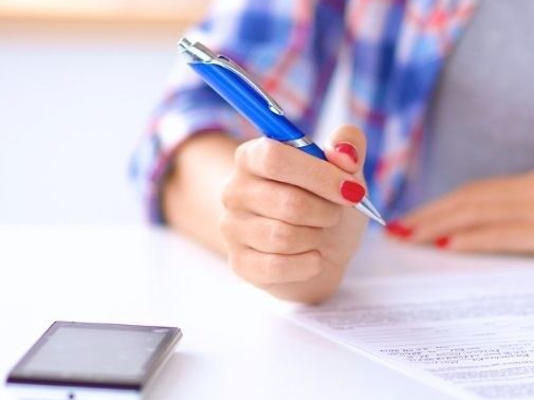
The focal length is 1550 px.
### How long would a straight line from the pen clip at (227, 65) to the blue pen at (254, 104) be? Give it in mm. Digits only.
27

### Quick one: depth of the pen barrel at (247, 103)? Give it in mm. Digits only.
807

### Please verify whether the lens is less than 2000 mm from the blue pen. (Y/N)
Y

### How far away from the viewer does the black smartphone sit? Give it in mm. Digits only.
722

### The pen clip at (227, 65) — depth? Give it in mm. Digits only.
793

